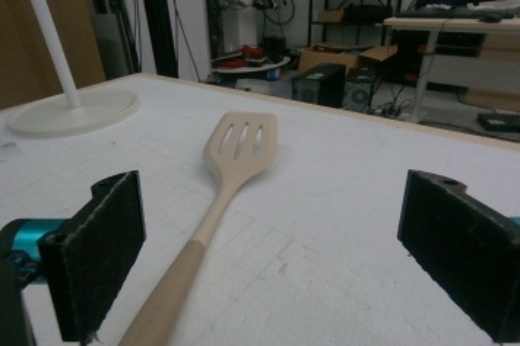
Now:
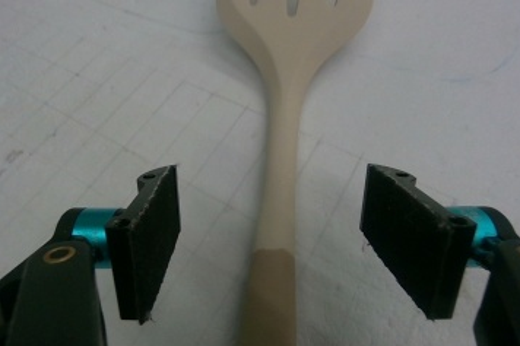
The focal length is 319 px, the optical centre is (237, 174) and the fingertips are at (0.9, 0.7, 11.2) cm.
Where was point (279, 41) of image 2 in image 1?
[227, 168]
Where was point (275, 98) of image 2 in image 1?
[219, 190]
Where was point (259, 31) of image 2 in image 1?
[218, 163]
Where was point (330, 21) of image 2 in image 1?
[253, 162]
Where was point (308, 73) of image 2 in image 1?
[239, 182]
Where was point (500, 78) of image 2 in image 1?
[336, 194]
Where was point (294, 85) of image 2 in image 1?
[230, 186]
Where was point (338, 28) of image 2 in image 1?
[256, 165]
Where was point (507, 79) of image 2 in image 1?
[339, 195]
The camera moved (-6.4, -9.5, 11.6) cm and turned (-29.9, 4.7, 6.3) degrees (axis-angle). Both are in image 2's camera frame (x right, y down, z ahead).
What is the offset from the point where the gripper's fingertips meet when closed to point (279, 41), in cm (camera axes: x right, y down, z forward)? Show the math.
Same point in image 1: (227, 168)
Lens distortion: small
Without the rotation = (227, 168) rotated by (29.9, -4.7, -6.3) degrees = (185, -15)
Parallax in x = 185 - 279 = -94 px
Pixels from centre = 185 - 237 = -52 px
Depth = (focal length * move right - pixels from centre * move ahead) / parallax = (319 * (-6.4) - (-52) * 11.6) / (-94) = (-2041.6 - (-603.2)) / (-94) = -1438.4 / (-94) = 15.3 cm
Right of the camera = (x - centre x) * depth / focal length = (279 - 237) * 15.3 / 319 = 2.0 cm
Down from the camera = (y - centre y) * depth / focal length = (41 - 174) * 15.3 / 319 = -6.4 cm
Offset = (right, down, depth) - fingertips = (2.0, -6.4, 15.3) - (0.9, 0.7, 11.2) = (1.1, -7.1, 4.1) cm
Between the fingers? no
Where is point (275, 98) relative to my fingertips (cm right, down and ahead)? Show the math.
Same point in image 1: (219, 190)
Lens distortion: small
Without the rotation = (219, 190) rotated by (29.9, -4.7, -6.3) degrees = (180, 15)
Parallax in x = 180 - 275 = -95 px
Pixels from centre = 180 - 237 = -57 px
Depth = (focal length * move right - pixels from centre * move ahead) / parallax = (319 * (-6.4) - (-57) * 11.6) / (-95) = (-2041.6 - (-661.2)) / (-95) = -1380.4 / (-95) = 14.5 cm
Right of the camera = (x - centre x) * depth / focal length = (275 - 237) * 14.5 / 319 = 1.7 cm
Down from the camera = (y - centre y) * depth / focal length = (98 - 174) * 14.5 / 319 = -3.5 cm
Offset = (right, down, depth) - fingertips = (1.7, -3.5, 14.5) - (0.9, 0.7, 11.2) = (0.8, -4.2, 3.3) cm
Between the fingers? no
